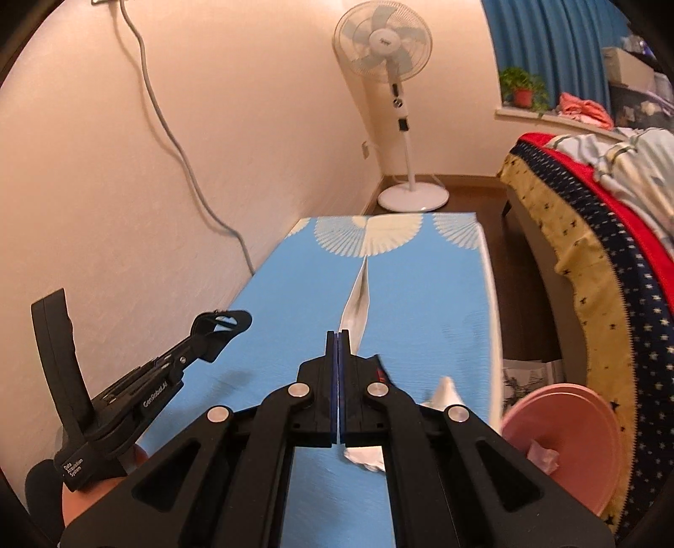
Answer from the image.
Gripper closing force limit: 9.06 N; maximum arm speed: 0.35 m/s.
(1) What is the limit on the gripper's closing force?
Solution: 9.06 N
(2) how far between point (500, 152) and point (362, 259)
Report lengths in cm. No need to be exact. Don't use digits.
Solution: One hundred thirty-two centimetres.
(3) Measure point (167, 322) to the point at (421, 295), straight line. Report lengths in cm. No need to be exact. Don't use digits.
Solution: Forty-two centimetres.
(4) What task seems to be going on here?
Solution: Someone seems to be using handheld grippers to handle the white items on the blue surface, perhaps to tidy them up.
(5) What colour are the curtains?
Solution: Blue
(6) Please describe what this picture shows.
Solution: A black gripper reaches over a long blue surface with pale fan patterns, with another handheld device on the left and a standing fan, a bed and a bin in the room beyond.
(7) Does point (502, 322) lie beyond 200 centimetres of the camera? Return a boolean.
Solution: False
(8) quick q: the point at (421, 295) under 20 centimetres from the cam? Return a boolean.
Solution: False
